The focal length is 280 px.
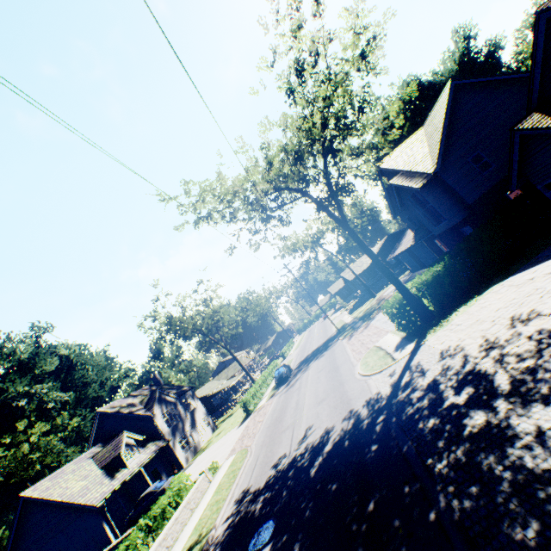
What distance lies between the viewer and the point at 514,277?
12.9m

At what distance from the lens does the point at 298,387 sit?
82.8 ft

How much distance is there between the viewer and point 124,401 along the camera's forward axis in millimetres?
35438

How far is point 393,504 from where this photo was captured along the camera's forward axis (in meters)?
6.43

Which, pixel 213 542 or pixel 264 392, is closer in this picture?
pixel 213 542

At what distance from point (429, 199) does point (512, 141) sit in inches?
363

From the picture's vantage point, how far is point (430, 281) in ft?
53.5

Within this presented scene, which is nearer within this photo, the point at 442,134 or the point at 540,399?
the point at 540,399

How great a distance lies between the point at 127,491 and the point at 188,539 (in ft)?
62.0

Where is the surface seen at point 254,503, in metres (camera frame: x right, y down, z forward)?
(-0.88, 9.52, 11.52)

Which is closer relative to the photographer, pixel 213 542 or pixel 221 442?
pixel 213 542

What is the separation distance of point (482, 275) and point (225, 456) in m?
22.2

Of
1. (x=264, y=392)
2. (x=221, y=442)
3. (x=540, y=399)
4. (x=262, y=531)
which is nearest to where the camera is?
(x=540, y=399)

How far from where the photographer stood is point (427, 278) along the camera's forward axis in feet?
53.5

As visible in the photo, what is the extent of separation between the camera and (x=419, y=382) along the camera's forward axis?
34.1 feet

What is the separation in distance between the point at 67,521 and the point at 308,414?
2213 cm

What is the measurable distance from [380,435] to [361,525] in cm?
316

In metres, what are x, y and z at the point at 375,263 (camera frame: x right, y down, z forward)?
(6.06, -0.75, 16.64)

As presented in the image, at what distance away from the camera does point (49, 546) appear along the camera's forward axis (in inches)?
858

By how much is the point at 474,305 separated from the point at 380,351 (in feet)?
19.1

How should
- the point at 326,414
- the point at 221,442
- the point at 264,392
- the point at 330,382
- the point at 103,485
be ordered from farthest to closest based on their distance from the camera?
the point at 264,392
the point at 221,442
the point at 103,485
the point at 330,382
the point at 326,414

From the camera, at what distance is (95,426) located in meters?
32.5

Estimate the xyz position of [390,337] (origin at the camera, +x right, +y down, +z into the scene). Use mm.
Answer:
(7640, 4092, 18312)
